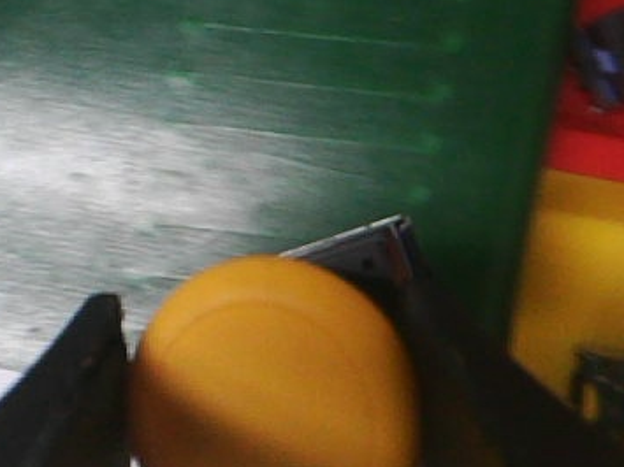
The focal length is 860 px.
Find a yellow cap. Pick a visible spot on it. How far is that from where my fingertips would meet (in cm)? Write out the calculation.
Where the fingertips would meet: at (277, 357), depth ≈ 11.7 cm
Yellow cap: at (273, 390), depth ≈ 9.7 cm
Ahead = object depth − fingertip depth = 9.7 − 11.7 = -2.0 cm
Right of the fingertips ≈ -0.1 cm
Down from the fingertips ≈ -0.2 cm
Distance = √(ahead² + right² + down²) = √((-2.0)² + (-0.1)² + (-0.2)²) = 2.0 cm
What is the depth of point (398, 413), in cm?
9.7
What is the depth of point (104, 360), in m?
0.10
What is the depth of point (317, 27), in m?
0.25
